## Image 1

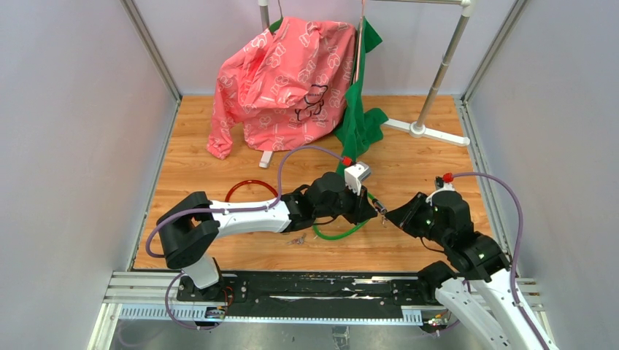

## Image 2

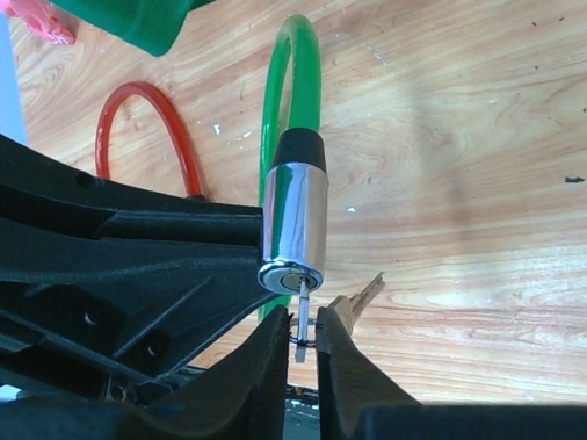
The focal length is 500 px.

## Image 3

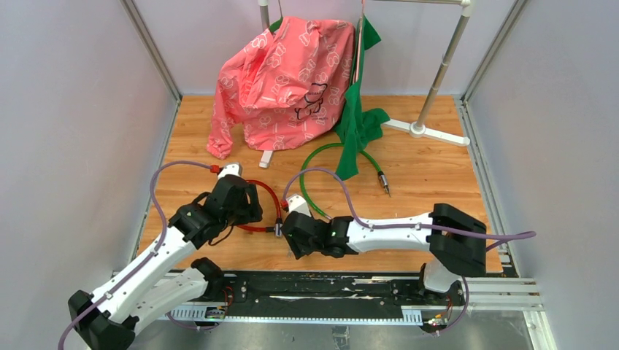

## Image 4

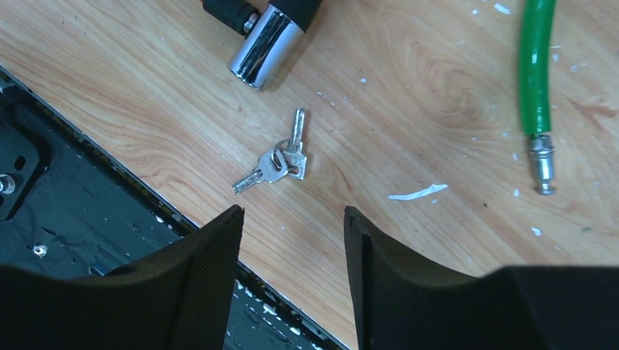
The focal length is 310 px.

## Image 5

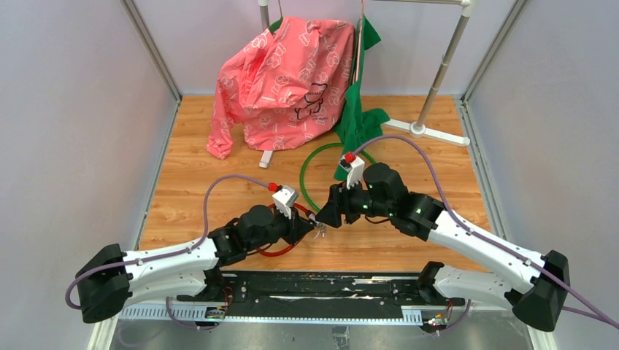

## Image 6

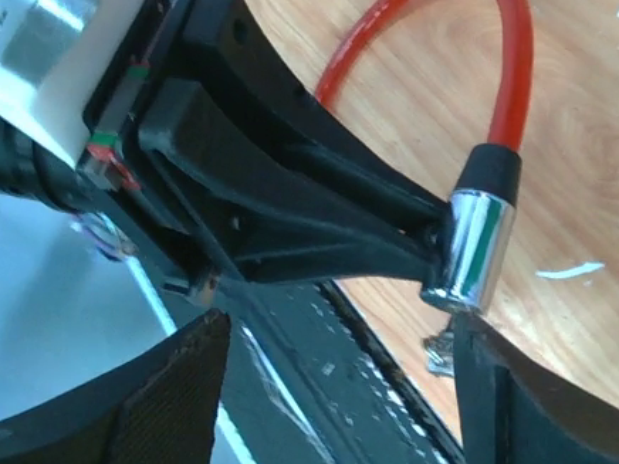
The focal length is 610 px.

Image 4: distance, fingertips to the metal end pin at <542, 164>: 13.4 cm
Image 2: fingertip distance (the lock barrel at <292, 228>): 2.8 cm
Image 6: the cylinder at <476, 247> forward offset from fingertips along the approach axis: 5.0 cm
